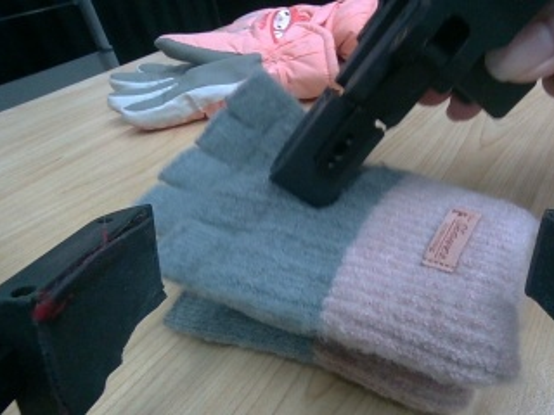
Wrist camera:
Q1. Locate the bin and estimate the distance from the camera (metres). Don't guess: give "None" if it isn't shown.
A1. None

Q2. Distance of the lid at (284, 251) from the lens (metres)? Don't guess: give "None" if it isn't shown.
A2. None

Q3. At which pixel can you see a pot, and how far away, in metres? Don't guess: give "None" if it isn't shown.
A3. None

